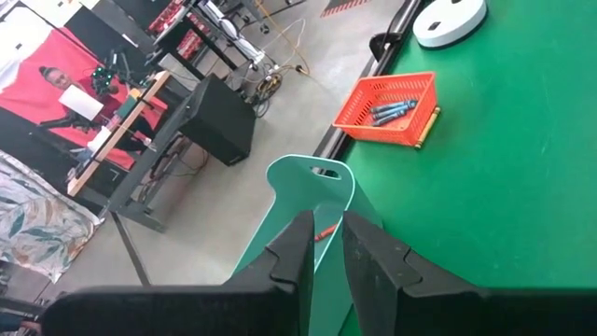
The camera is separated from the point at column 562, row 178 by 32.3 cm.
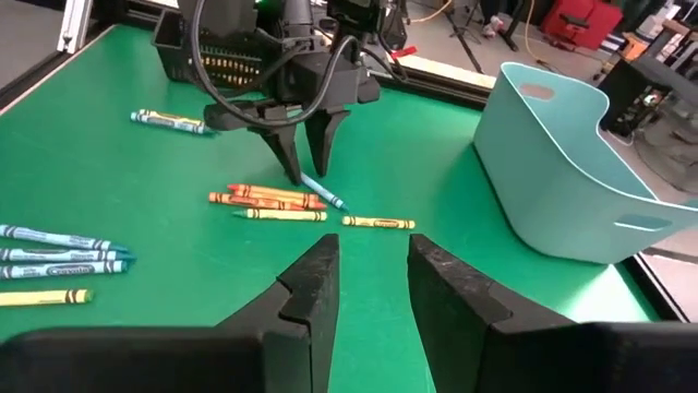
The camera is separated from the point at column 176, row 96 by 44.3 cm.
